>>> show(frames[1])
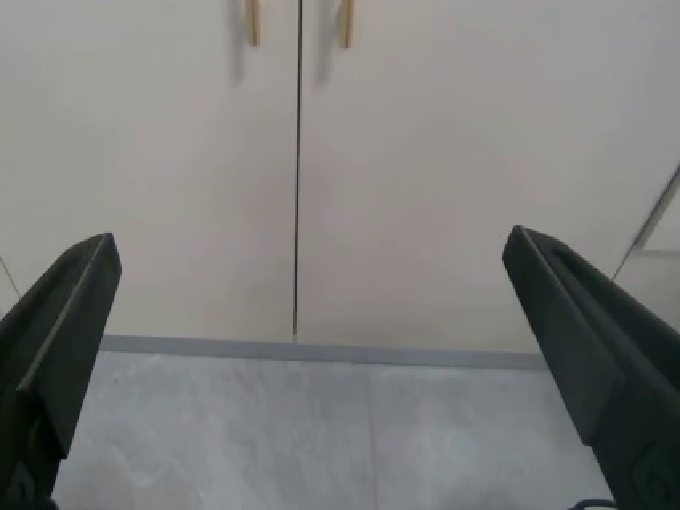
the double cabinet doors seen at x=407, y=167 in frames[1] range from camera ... 523 millimetres.
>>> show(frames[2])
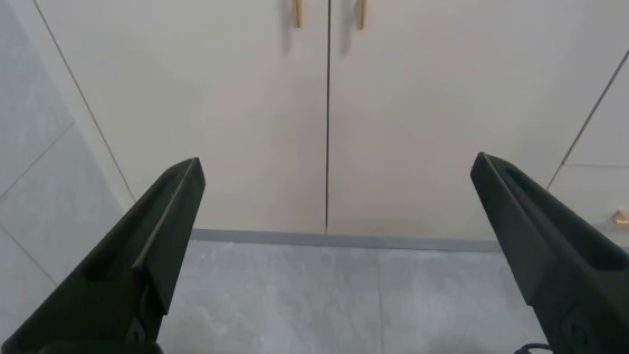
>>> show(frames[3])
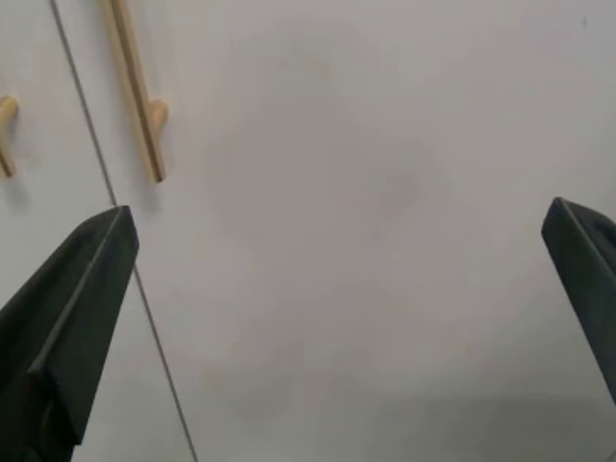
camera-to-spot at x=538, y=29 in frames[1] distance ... 437 millimetres.
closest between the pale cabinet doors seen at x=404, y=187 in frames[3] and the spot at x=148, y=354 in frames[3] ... The pale cabinet doors seen at x=404, y=187 in frames[3].
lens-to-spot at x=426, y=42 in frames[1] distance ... 439 millimetres.
